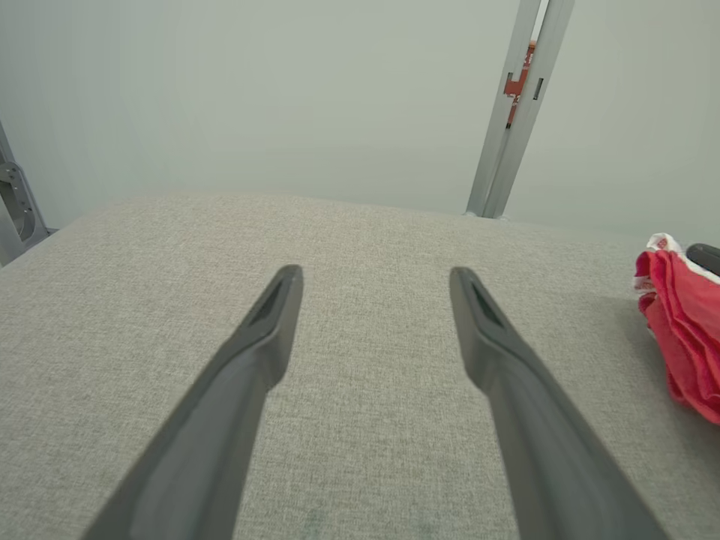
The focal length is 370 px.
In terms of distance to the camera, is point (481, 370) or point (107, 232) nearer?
point (481, 370)

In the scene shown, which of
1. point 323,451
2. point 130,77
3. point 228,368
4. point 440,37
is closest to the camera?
point 228,368

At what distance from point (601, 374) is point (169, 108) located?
0.779m

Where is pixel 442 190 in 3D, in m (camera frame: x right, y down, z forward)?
(0.164, -0.160, 0.722)

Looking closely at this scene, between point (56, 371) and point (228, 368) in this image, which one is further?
point (56, 371)

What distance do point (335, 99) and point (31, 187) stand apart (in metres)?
0.735

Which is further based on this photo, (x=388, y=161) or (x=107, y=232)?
(x=388, y=161)

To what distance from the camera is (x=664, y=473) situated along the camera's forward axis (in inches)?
7.49

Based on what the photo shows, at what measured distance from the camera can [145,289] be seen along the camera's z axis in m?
0.278

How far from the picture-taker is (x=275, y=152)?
0.709 metres

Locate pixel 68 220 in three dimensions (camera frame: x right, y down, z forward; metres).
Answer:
(-0.692, -0.117, 0.849)

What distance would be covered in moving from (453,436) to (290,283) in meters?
0.152

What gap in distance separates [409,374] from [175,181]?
726 millimetres

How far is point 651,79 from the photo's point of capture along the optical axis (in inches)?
22.62

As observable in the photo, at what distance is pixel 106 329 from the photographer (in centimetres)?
24.5

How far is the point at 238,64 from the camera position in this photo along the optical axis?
62.4 cm

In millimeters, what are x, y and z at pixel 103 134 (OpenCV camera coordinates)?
(-519, -274, 718)

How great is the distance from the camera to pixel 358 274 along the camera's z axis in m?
0.305

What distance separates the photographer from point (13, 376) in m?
0.212

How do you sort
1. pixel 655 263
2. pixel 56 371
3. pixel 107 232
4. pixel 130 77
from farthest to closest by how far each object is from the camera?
pixel 130 77, pixel 107 232, pixel 655 263, pixel 56 371

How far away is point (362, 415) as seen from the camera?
206 mm

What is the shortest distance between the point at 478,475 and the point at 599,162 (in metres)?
0.683

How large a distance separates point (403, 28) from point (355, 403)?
0.592m
